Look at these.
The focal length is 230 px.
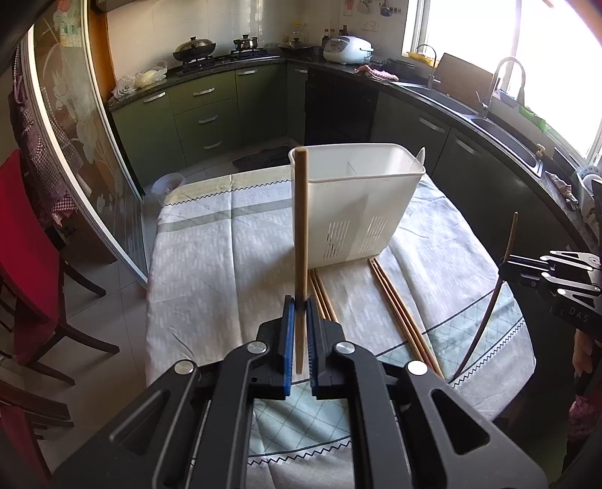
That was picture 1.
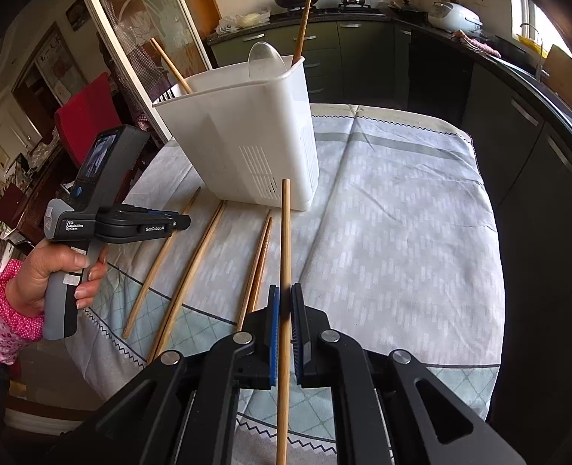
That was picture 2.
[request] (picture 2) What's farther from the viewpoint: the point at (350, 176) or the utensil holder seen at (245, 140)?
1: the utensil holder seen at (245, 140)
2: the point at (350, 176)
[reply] 2
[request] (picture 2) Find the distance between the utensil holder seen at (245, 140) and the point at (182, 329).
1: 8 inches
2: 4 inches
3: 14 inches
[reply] 1
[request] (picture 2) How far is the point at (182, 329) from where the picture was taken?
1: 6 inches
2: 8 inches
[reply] 2
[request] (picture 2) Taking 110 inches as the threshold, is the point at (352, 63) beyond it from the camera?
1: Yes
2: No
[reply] 2
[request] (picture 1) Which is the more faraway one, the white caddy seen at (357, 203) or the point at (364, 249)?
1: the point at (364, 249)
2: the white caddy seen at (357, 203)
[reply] 1
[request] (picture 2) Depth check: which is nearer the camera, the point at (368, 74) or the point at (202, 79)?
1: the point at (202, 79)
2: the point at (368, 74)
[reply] 1
